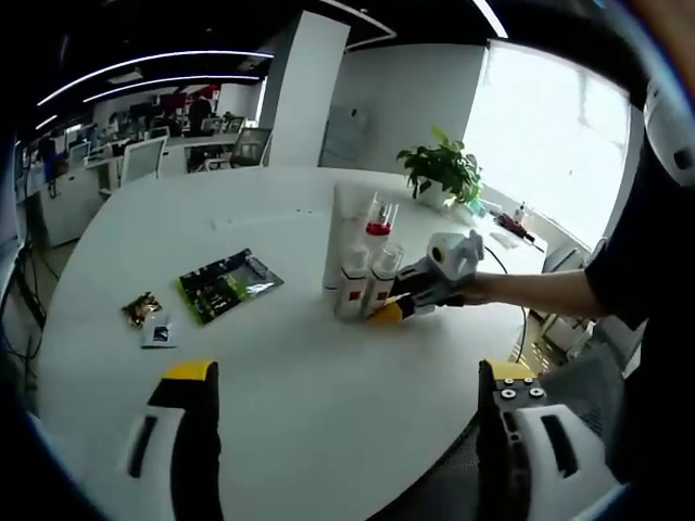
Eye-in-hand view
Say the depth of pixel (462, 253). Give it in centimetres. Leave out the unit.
29.4
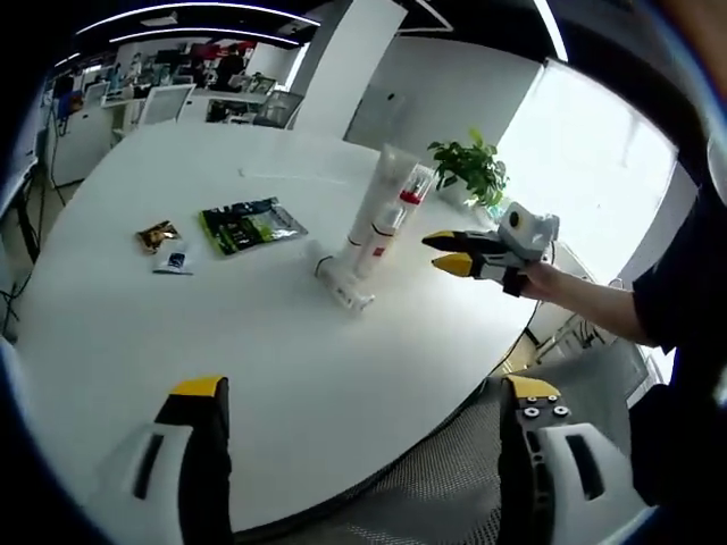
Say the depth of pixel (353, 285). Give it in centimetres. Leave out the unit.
30.9
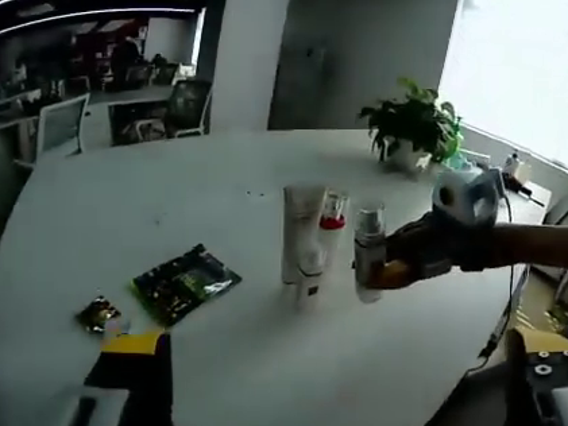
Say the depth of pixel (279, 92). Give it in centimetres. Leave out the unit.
381.2
